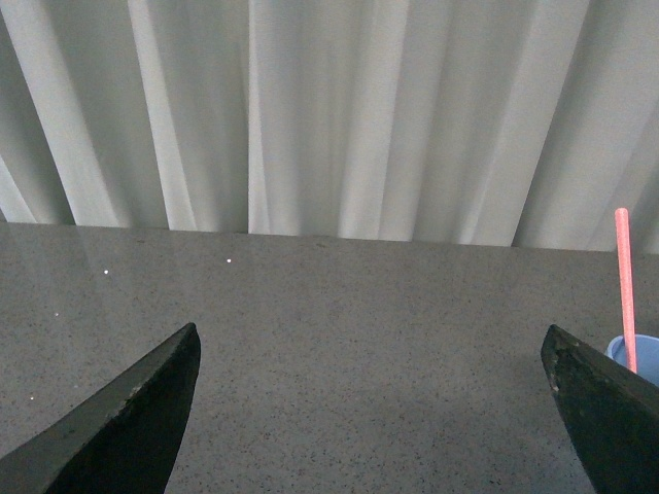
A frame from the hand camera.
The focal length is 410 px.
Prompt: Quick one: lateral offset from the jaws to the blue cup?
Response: 0.266 m to the right

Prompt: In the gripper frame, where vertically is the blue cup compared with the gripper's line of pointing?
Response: 0.176 m down

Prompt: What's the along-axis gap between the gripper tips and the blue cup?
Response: 0.188 m

